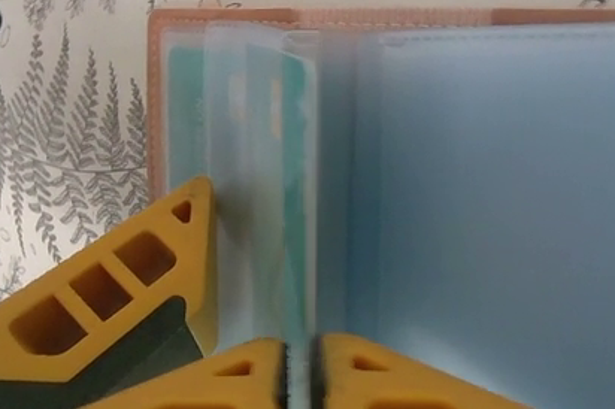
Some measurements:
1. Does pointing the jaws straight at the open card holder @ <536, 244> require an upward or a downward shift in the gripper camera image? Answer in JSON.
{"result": "up"}
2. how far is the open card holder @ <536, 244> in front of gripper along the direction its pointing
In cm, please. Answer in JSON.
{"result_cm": 1.3}
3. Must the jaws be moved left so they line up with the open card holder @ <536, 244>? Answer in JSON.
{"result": false}
